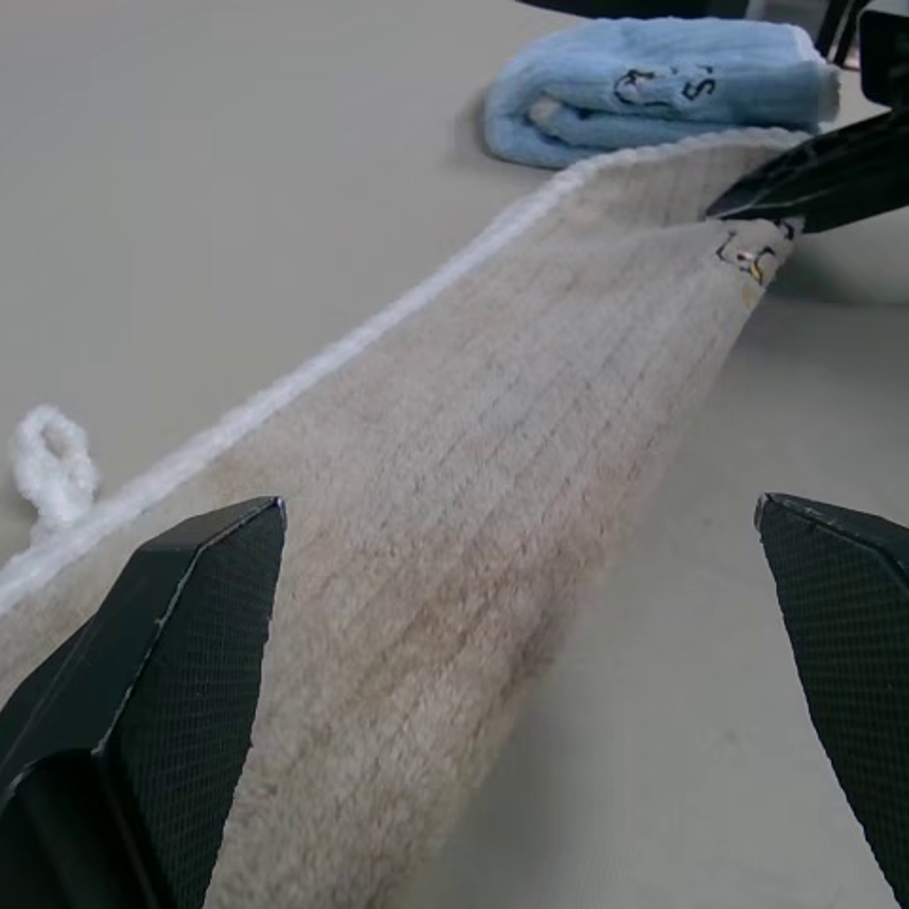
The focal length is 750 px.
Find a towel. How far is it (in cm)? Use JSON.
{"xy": [599, 86], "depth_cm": 32.9}
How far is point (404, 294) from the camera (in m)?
0.241
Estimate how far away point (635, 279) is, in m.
0.246
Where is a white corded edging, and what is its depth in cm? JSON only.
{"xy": [57, 478], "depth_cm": 17.2}
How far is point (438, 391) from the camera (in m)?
0.196
